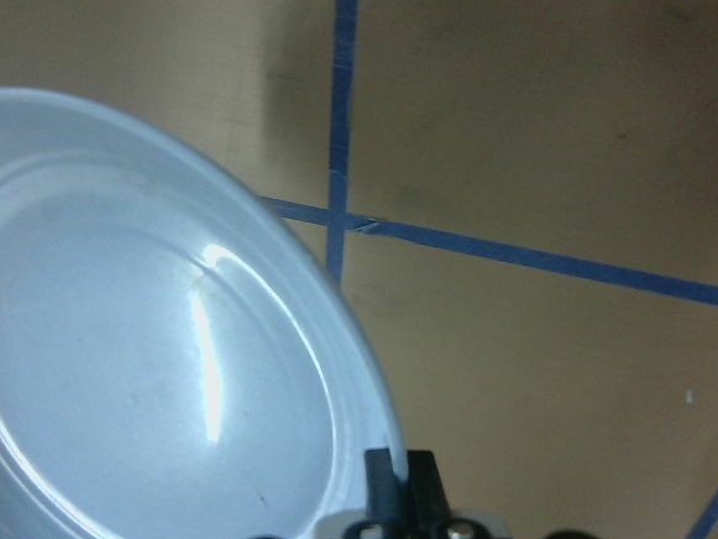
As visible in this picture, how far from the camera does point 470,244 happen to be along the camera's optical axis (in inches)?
11.27

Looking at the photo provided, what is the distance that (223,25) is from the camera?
10.52 inches

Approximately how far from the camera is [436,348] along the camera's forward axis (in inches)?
12.75

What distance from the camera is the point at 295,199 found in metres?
0.30

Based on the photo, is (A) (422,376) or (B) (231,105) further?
(A) (422,376)

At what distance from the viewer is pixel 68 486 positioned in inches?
8.38

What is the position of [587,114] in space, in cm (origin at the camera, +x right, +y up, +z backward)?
(9.6, 6.5, -24.2)

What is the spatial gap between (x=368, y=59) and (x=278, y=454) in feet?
0.56

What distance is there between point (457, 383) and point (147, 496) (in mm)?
184

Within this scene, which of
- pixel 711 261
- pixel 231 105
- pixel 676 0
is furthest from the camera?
pixel 231 105

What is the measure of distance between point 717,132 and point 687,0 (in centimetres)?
5.3

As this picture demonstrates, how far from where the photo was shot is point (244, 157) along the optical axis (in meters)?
0.30

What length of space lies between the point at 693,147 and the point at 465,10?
0.11 meters

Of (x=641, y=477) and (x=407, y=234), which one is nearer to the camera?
(x=407, y=234)

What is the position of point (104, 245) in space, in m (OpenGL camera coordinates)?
(-0.079, 0.008, -0.179)

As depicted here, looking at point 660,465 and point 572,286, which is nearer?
point 572,286

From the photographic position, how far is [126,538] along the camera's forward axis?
21.4 centimetres

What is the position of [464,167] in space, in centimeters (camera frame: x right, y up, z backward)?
(4.9, 4.7, -26.8)

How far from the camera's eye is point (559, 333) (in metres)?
0.29

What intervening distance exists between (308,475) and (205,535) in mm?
51

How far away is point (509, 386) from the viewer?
322mm

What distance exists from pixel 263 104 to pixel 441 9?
0.10 meters

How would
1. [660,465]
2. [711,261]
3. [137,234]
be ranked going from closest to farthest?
[137,234]
[711,261]
[660,465]
